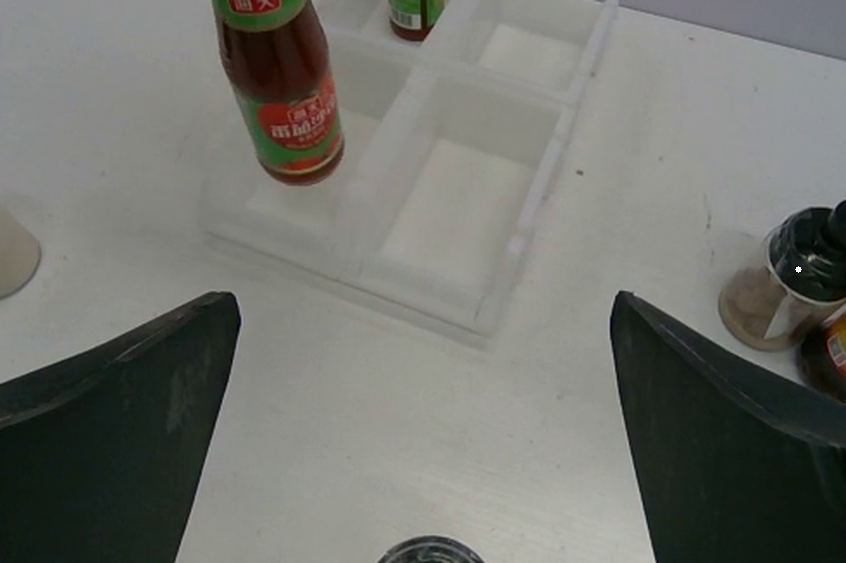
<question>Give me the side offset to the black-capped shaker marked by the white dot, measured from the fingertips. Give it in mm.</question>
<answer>Right 220 millimeters.</answer>
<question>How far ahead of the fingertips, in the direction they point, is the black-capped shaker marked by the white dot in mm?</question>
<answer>166 millimeters.</answer>
